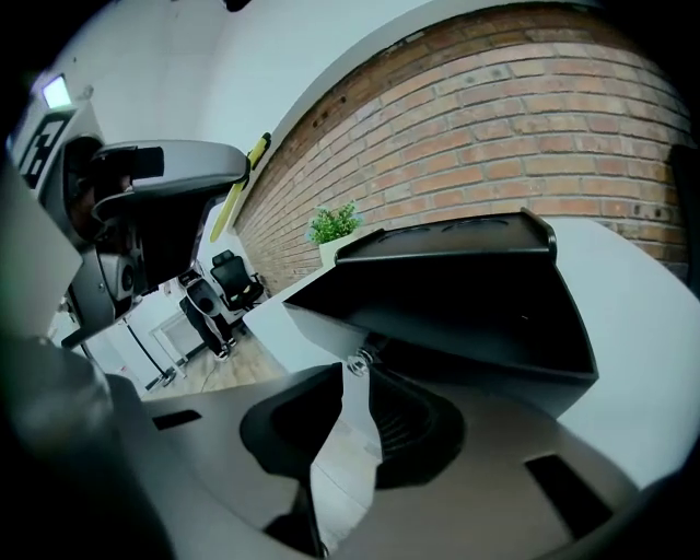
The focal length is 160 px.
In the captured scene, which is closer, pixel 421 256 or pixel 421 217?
pixel 421 256

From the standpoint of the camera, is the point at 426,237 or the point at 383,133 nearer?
the point at 426,237

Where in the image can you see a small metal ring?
(356, 364)

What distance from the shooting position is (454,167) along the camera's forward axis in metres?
0.41

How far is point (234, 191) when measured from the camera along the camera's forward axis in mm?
97

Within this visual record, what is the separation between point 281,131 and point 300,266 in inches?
39.69

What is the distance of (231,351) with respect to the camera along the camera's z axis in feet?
6.11

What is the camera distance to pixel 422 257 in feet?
0.50

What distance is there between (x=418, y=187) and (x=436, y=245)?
0.49 meters

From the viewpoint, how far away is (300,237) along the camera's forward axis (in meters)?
1.20

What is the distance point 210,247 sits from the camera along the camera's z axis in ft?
7.71

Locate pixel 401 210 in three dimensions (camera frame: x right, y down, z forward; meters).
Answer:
(0.203, -0.274, 0.604)

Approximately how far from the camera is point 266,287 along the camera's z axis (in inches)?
107.40

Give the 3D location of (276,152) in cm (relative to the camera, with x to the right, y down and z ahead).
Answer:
(-49.7, -86.0, 89.2)

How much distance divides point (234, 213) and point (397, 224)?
206.2cm

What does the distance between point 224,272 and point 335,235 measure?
276.4cm

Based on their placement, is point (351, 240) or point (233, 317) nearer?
point (351, 240)

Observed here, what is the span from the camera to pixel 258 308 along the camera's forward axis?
0.39 metres
